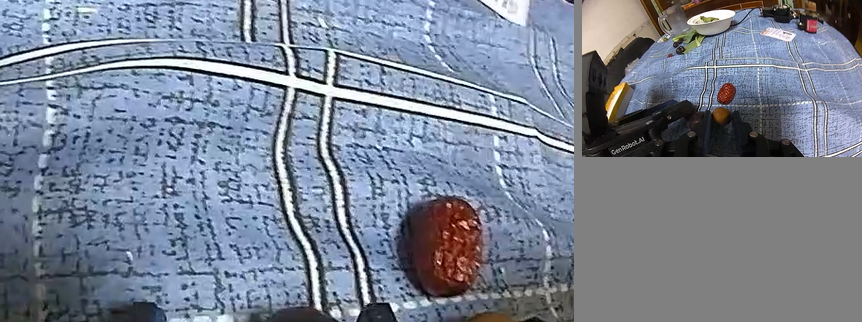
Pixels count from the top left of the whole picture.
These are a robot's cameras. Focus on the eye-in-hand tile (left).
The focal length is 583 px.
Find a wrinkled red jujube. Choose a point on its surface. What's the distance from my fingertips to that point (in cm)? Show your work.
Where the fingertips would meet: at (262, 319), depth: about 13.1 cm
Wrinkled red jujube: at (443, 244), depth: about 15.4 cm
Ahead = object depth - fingertip depth = 15.4 - 13.1 = 2.3 cm
Right of the fingertips: about 5.0 cm
Down from the fingertips: about -1.4 cm
Straight-line distance = sqrt(ahead^2 + right^2 + down^2) = sqrt(2.3^2 + 5.0^2 + (-1.4)^2) = 5.7 cm
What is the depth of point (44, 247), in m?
0.126
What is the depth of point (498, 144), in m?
0.207
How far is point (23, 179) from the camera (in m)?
0.128
